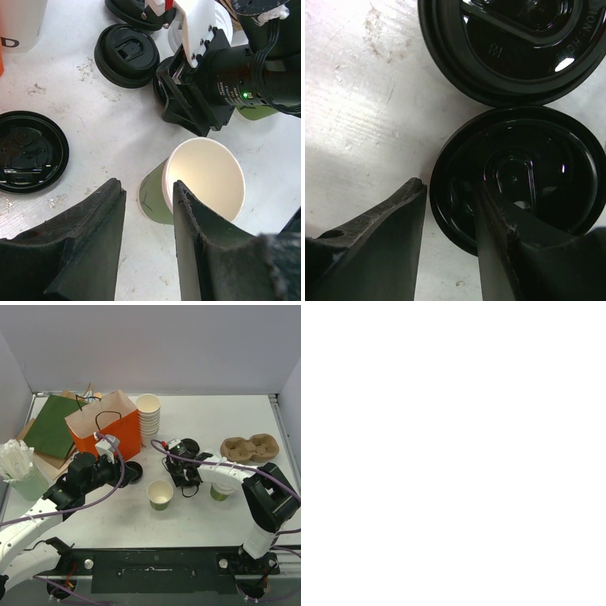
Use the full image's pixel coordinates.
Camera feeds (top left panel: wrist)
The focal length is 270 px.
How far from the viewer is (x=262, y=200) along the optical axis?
41.3cm

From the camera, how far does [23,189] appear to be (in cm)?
26.7

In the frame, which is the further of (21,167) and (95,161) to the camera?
(95,161)

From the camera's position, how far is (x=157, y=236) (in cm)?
33.1

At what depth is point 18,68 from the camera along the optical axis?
32.4cm

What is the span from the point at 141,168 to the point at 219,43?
6.78 inches

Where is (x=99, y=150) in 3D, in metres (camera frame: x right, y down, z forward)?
(-0.062, 0.000, 0.334)

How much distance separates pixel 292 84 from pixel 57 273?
0.21 m

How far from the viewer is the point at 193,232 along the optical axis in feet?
0.25

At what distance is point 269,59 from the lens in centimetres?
19.6

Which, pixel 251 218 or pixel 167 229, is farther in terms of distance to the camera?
pixel 251 218

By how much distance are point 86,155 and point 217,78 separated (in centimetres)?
17.3

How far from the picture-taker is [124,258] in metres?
0.31

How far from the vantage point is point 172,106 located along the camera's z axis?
320 mm

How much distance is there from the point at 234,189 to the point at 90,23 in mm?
294

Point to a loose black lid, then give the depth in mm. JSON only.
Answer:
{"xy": [20, 150], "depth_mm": 288}

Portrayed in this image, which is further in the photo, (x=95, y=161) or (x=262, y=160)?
(x=262, y=160)

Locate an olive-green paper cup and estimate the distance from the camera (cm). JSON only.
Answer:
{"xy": [205, 179], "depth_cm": 31.0}

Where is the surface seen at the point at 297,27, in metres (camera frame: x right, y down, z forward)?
(0.092, -0.077, 0.168)
